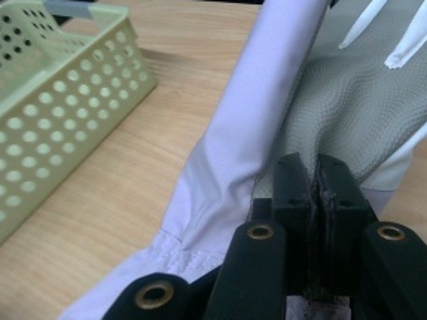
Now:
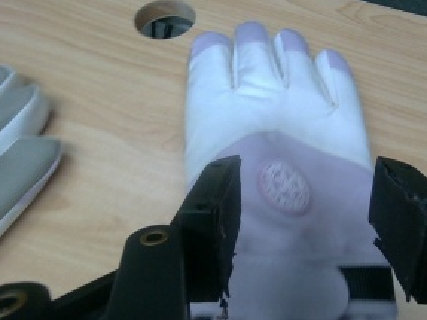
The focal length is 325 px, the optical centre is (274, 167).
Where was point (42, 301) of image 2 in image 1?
on the gripper
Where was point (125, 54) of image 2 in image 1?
hidden
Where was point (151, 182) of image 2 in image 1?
out of view
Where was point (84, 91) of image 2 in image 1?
hidden
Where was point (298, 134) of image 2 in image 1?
out of view
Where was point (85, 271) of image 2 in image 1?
out of view
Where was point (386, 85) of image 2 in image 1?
out of view
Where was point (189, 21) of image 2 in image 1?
out of view
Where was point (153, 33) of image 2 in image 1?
hidden
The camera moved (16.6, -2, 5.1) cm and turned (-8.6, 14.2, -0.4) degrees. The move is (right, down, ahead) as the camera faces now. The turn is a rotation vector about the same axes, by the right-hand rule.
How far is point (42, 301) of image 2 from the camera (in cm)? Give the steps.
Match in image 1: it moves with the camera, so can't triangulate
Estimated depth ≈ 5.3 cm
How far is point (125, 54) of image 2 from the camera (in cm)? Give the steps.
Match in image 1: hidden, so can't triangulate
Estimated depth ≈ 24.6 cm
